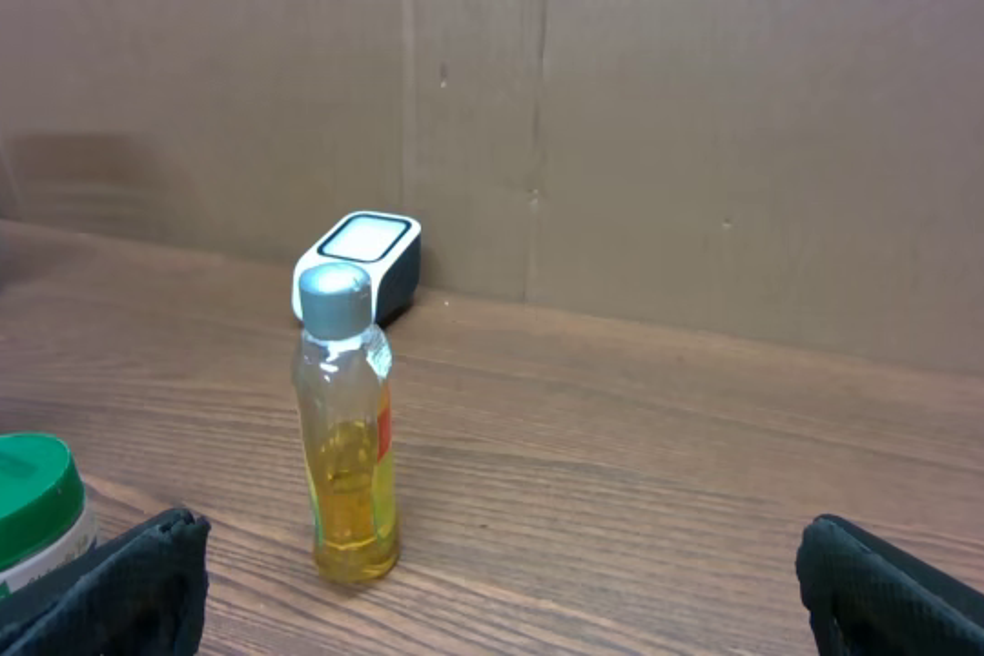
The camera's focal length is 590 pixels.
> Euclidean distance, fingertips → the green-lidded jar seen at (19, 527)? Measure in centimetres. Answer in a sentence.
The Euclidean distance from the gripper fingertips to the green-lidded jar seen at (19, 527) is 23.9 centimetres.
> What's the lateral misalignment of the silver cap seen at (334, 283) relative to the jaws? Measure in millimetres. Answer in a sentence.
The side offset from the fingertips to the silver cap seen at (334, 283) works out to 80 millimetres to the left.
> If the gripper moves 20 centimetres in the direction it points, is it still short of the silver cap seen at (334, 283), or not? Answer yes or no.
no
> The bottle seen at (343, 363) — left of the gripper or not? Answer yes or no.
yes
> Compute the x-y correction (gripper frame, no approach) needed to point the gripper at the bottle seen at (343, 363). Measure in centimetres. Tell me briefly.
Move 7.9 centimetres to the left and 5.4 centimetres down.
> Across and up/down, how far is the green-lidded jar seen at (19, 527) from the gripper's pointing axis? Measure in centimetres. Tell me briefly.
Shift 19.5 centimetres to the left and 9.5 centimetres down.
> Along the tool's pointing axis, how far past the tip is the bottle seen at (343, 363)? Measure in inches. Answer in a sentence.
The bottle seen at (343, 363) lies ahead of the gripper tips, along the gripper axis, by 6.3 inches.
